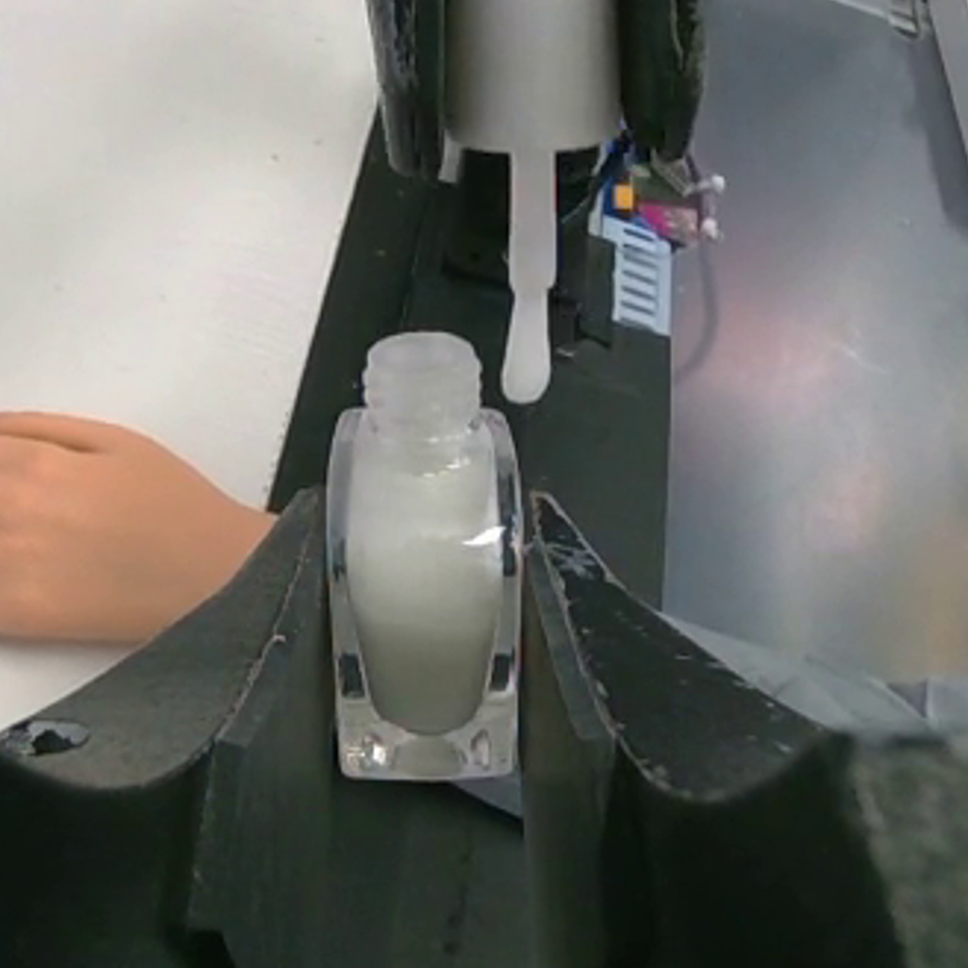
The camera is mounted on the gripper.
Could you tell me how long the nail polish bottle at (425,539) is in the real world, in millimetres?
Approx. 49 millimetres
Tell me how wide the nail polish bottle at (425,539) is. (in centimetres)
Approx. 2.0 centimetres
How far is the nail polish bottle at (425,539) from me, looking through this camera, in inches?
Approx. 4.4 inches
